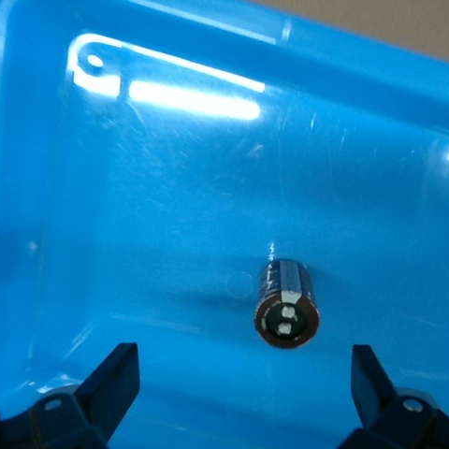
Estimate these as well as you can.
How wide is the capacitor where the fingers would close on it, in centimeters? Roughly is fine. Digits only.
3
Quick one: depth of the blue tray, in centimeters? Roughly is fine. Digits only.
19
